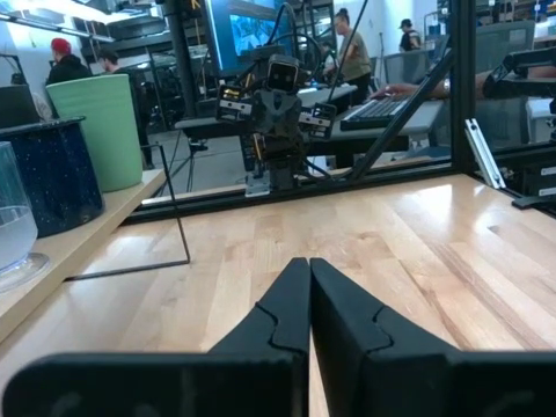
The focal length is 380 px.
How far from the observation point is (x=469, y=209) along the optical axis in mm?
589

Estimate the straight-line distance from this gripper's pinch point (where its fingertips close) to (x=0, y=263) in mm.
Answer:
213

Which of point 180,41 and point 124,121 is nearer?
point 124,121

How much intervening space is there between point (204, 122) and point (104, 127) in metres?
0.818

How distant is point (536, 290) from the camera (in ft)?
1.232

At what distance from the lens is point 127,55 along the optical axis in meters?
4.058

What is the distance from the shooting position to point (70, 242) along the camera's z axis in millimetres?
291

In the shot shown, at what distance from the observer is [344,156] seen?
1.019 meters

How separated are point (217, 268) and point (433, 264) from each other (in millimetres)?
286

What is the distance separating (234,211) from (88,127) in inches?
15.06

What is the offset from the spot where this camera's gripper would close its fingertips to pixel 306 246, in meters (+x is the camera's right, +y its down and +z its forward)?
(0.032, 0.035, 0.443)

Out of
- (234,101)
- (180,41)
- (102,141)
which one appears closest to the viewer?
(102,141)

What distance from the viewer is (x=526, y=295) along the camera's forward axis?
14.57 inches

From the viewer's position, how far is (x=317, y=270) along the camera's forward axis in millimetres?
95

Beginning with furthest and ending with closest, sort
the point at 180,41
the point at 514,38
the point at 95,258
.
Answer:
the point at 514,38 > the point at 180,41 > the point at 95,258

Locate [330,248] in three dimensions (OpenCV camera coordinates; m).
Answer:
(0.075, 0.057, 0.537)

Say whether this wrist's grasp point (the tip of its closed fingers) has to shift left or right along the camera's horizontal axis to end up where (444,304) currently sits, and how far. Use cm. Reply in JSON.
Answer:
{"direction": "right", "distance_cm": 15.9}

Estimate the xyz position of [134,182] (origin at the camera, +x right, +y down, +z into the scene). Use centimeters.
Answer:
(-17.0, -3.1, 44.4)

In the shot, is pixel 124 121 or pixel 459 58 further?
pixel 459 58

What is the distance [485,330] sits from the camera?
33.3 cm

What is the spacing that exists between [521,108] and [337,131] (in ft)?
4.034

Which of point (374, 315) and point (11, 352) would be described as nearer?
point (374, 315)

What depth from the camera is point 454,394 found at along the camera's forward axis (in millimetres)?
36

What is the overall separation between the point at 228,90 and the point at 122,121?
0.678 feet

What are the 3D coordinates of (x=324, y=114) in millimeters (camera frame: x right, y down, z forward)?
(73, -148, 591)

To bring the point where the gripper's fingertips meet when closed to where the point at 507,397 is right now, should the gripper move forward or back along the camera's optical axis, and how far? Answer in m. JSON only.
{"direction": "back", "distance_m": 0.073}

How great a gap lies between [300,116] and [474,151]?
0.356 m
